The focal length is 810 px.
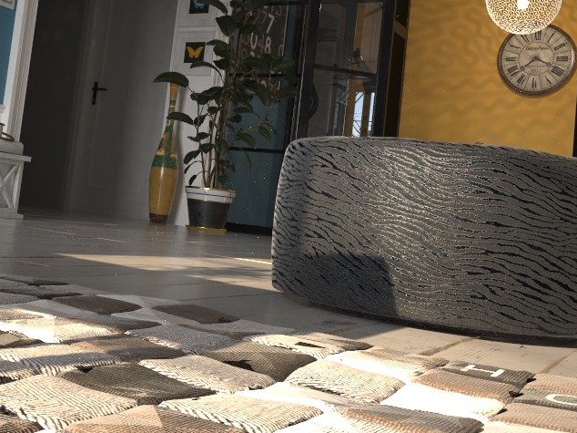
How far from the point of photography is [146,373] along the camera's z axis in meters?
0.74

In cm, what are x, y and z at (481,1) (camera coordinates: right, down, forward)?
(196, -217, 811)

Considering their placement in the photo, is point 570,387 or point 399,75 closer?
point 570,387

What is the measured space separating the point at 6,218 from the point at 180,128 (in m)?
2.45

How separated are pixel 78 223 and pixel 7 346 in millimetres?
3653

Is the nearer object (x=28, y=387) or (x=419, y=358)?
(x=28, y=387)

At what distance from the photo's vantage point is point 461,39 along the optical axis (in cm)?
818

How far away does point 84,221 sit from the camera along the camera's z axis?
4.82m

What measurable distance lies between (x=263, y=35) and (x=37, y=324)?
18.0 ft

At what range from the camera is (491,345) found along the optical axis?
4.67 ft

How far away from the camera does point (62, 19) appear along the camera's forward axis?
7194 mm

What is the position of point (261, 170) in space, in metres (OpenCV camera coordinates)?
(-0.20, -0.35, 6.11)

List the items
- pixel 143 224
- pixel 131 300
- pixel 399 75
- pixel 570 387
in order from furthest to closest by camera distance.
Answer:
1. pixel 399 75
2. pixel 143 224
3. pixel 131 300
4. pixel 570 387

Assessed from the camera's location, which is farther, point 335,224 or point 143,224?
point 143,224

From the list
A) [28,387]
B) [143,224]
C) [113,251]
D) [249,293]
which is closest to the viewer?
[28,387]

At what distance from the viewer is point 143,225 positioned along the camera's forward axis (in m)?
5.21

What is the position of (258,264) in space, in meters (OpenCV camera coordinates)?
(-0.10, 0.16, 2.71)

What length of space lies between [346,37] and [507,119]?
2952 mm

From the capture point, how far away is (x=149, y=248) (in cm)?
291

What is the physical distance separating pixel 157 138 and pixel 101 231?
10.4ft

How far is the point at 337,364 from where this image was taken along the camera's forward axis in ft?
2.95

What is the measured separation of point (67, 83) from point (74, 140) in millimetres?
531

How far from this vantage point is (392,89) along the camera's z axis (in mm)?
8145
